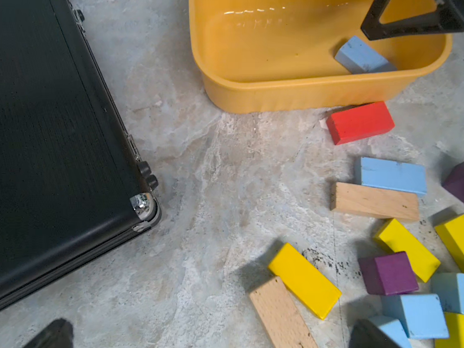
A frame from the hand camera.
Which is farther from the gripper's fingertips, the black case seen at (11, 181) or the blue brick seen at (385, 174)? the blue brick
Which horizontal direction in the frame leads the black case seen at (11, 181) to the yellow tub seen at (280, 4)? right
In the displayed image, does the yellow tub seen at (280, 4) lie down or up relative to the blue brick seen at (385, 174)? up
If someone dragged the black case seen at (11, 181) to the yellow tub seen at (280, 4), would that drag bring the object closer to the camera or farther from it? farther
